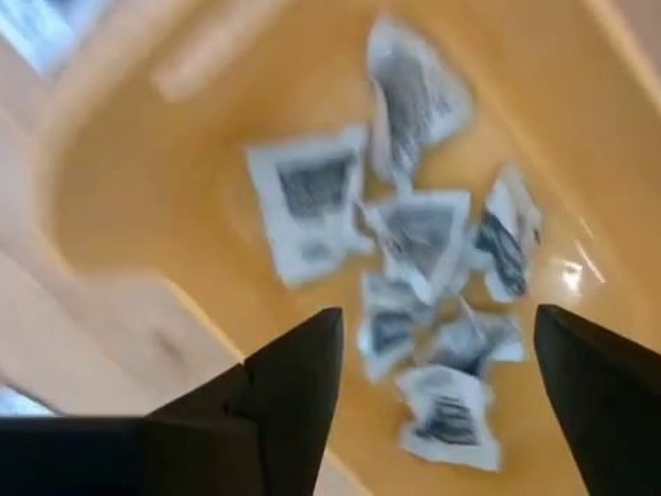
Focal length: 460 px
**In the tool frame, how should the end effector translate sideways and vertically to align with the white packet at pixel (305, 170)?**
Move the gripper 4.6 centimetres left and 2.0 centimetres up.

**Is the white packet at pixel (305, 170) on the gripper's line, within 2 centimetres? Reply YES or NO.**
NO

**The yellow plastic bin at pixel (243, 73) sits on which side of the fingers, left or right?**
Confirmed: left.

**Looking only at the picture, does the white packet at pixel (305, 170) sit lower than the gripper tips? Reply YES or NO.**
NO.

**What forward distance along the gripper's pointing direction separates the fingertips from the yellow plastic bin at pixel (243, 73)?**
Approximately 7.0 centimetres.

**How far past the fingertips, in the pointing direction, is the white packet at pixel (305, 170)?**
8.2 centimetres in the pointing direction.

